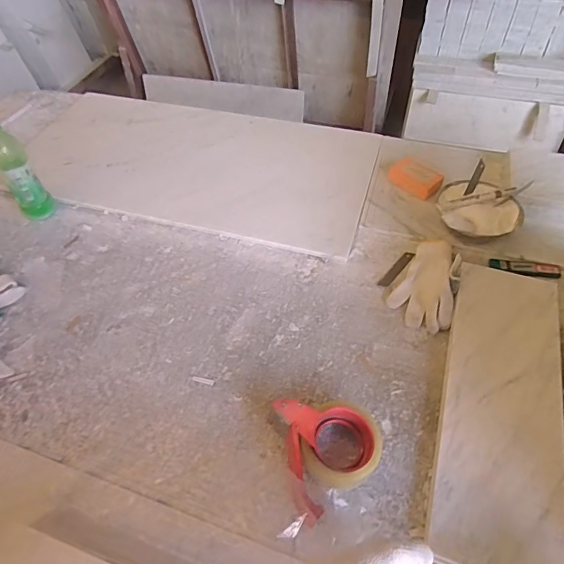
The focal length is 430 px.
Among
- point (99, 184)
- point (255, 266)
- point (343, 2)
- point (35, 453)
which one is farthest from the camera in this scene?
point (343, 2)

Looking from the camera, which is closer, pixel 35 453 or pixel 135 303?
pixel 35 453

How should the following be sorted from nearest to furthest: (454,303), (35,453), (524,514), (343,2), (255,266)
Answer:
(524,514) < (35,453) < (454,303) < (255,266) < (343,2)

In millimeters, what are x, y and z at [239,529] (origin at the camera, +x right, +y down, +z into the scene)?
(-51, 302, 522)

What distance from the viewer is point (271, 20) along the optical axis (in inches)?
70.57

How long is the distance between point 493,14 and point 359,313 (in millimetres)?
1630

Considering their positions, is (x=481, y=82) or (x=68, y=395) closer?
(x=68, y=395)

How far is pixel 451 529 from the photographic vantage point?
504mm

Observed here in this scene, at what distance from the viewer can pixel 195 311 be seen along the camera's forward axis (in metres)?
0.728

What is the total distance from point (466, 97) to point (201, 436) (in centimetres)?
177.3

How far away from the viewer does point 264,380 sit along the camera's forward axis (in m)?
0.646

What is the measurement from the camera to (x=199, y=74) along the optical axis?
2130 millimetres

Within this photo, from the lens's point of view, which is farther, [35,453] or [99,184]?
[99,184]

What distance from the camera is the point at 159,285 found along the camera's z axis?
30.17 inches

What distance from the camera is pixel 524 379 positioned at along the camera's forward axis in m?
0.617

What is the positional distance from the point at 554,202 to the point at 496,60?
1.250 metres

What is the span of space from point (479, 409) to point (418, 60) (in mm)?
1712

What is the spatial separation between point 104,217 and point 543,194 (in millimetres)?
864

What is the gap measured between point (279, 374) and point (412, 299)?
0.258 meters

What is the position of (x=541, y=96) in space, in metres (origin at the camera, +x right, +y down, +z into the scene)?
(1.024, -0.731, 1.716)

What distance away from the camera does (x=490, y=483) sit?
0.532 metres

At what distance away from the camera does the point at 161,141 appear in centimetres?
105.5

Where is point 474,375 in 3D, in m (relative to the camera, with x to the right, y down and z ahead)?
(0.278, 0.135, 0.622)
